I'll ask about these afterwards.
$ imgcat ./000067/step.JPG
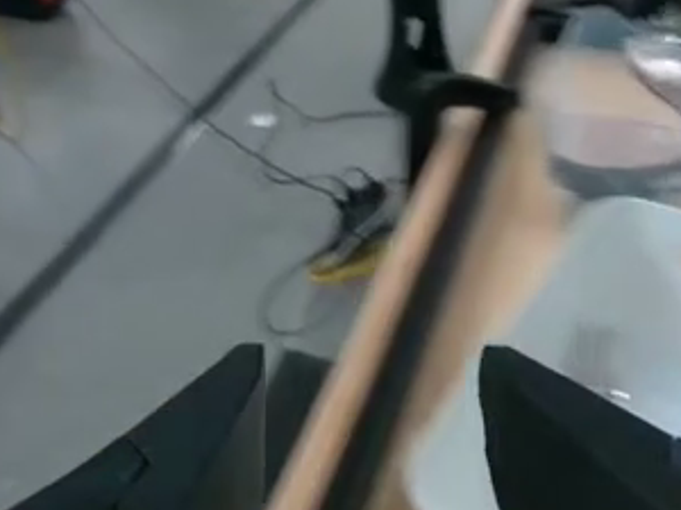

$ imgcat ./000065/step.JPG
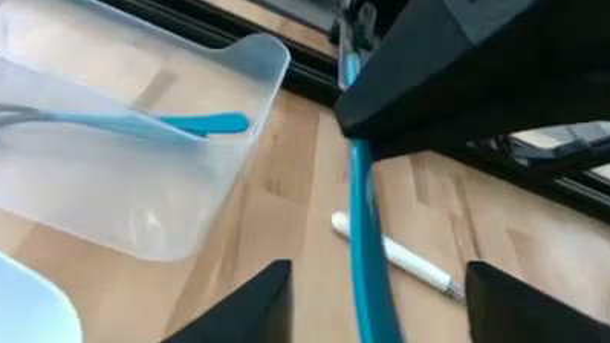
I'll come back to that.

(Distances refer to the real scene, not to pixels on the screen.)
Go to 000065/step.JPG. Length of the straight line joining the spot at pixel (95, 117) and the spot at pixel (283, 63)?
0.4 ft
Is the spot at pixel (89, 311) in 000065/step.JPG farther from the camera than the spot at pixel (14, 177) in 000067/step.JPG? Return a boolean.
false
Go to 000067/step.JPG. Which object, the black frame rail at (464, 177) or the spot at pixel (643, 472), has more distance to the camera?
the black frame rail at (464, 177)
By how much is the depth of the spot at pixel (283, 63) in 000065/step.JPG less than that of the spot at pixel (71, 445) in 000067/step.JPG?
3.5 ft
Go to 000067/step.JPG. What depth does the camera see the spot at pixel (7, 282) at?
5.6 ft
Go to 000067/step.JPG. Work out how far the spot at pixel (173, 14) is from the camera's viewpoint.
8.8 ft
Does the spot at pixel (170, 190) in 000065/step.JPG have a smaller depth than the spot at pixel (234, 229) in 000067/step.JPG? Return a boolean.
true
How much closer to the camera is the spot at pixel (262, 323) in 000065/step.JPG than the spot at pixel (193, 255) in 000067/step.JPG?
5.4 ft
